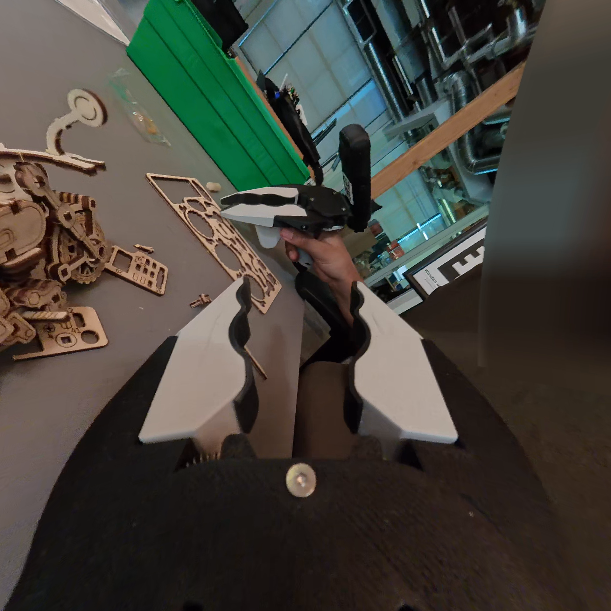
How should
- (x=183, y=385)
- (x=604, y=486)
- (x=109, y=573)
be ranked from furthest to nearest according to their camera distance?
(x=604, y=486), (x=183, y=385), (x=109, y=573)

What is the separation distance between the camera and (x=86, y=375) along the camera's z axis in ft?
0.37

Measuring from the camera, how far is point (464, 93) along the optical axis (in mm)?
3074

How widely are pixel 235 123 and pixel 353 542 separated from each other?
0.46m

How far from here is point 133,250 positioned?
0.17 meters

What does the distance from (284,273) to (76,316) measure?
11.36 inches

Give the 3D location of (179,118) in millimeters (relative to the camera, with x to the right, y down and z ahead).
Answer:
(-184, -274, 375)

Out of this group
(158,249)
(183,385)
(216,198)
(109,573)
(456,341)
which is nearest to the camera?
(109,573)

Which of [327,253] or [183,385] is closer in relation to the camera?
[183,385]

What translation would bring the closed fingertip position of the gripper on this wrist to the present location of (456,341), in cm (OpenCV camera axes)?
(14.9, 5.0, 10.1)

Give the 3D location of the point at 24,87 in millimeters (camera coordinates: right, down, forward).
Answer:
(-186, -145, 170)

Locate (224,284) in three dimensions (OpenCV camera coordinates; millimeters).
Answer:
(-76, -20, 241)

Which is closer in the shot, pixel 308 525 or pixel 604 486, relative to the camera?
pixel 308 525

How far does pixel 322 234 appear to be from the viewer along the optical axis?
0.35m

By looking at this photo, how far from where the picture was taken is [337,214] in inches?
12.44

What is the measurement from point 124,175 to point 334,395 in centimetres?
26.5

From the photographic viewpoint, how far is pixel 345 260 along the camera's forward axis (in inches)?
14.36

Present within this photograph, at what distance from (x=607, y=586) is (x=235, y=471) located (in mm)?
181

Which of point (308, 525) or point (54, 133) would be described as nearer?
point (308, 525)

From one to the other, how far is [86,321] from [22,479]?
0.207ft

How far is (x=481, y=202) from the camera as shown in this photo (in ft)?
12.06

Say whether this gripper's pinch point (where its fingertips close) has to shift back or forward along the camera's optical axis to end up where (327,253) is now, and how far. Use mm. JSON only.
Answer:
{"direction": "forward", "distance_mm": 199}

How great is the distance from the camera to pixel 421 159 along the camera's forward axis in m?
2.47

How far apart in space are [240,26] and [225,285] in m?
3.28

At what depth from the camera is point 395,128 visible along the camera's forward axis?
185.63 inches

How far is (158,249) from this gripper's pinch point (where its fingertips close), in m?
0.12

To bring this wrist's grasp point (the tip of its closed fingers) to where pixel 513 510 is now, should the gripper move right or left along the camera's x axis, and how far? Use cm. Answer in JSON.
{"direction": "right", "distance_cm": 4.0}
